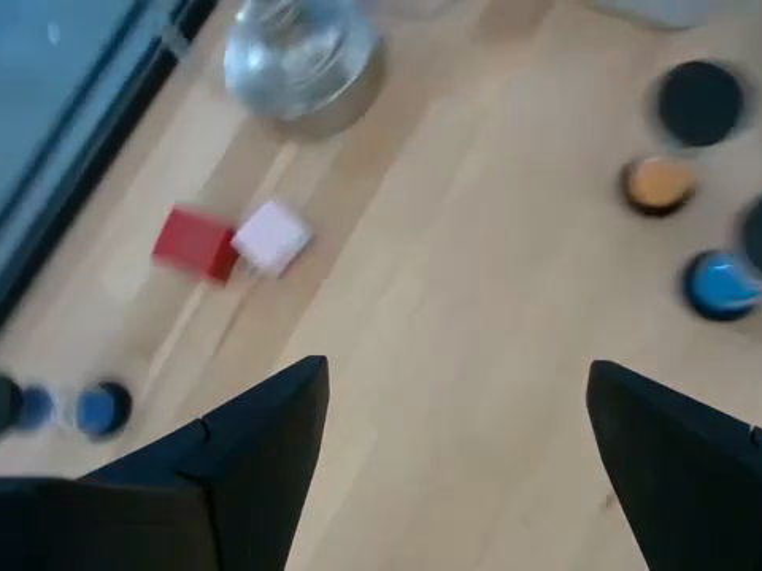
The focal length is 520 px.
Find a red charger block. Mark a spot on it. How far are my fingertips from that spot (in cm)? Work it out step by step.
Where the fingertips would meet: pixel (455, 380), depth ≈ 11.0 cm
Red charger block: pixel (192, 248), depth ≈ 38.6 cm
Forward = object depth − fingertip depth = 38.6 − 11.0 = 27.6 cm
Right of the fingertips ≈ -17.2 cm
Down from the fingertips ≈ -5.1 cm
Distance = √(forward² + right² + down²) = √(27.6² + (-17.2)² + (-5.1)²) = 32.9 cm
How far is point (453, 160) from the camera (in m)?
0.386
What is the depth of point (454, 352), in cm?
35.1
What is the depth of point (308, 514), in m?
0.346
